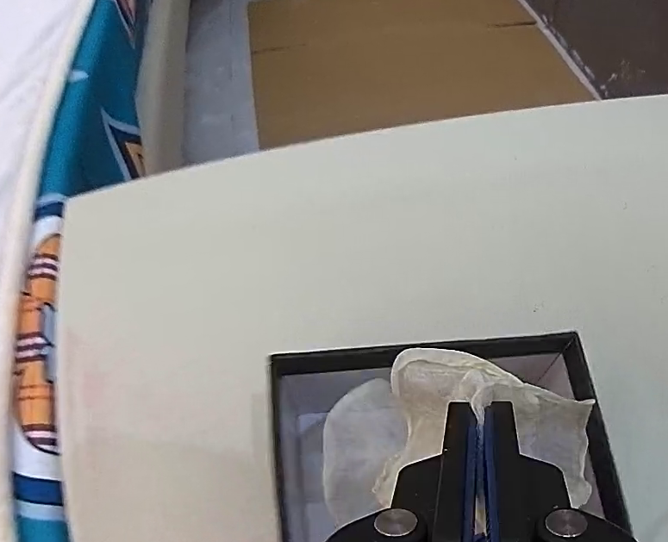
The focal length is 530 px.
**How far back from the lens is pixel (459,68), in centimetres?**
Pixel (459,68) sits about 103.8 cm away.

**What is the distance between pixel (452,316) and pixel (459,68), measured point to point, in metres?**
approx 0.940 m

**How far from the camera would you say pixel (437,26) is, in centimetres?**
113.1 cm or so.

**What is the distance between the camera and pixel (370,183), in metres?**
The depth is 0.281 m.

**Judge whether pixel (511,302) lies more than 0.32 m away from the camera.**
No

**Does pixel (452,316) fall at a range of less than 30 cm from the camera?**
Yes

